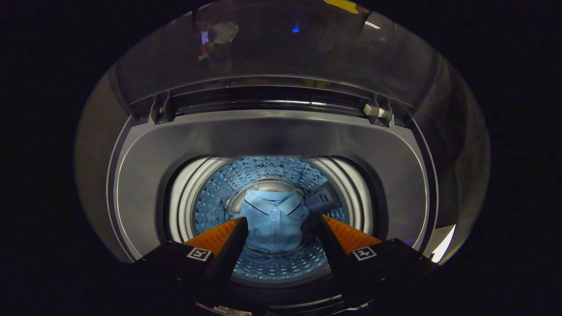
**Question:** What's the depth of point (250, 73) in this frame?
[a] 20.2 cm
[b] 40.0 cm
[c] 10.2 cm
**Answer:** c

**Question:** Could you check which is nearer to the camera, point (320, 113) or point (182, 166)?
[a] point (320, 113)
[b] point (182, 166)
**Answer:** a

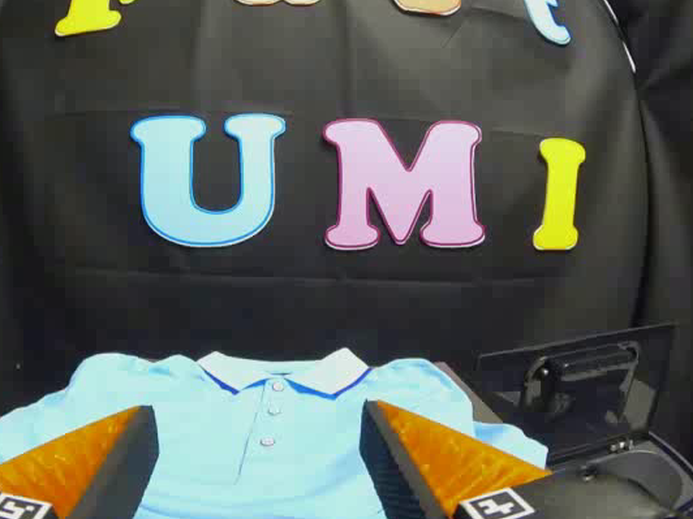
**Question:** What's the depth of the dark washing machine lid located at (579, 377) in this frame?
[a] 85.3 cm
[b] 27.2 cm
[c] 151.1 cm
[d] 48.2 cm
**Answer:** d

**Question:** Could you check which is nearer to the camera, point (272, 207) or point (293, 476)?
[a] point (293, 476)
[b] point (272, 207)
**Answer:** a

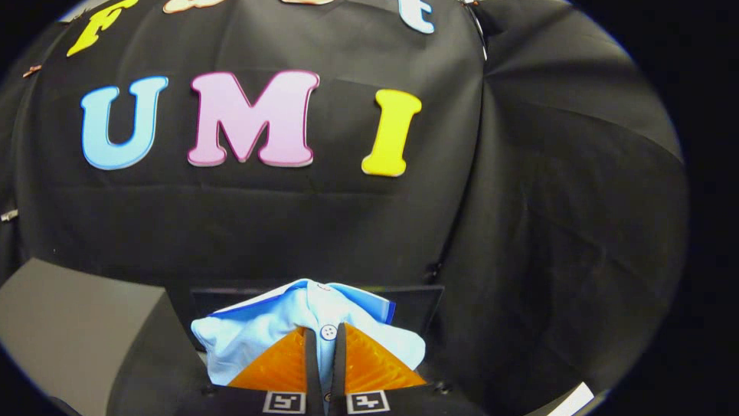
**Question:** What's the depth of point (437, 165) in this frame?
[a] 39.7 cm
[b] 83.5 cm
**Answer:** b

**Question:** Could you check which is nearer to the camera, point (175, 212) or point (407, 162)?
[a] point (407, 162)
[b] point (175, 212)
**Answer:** b

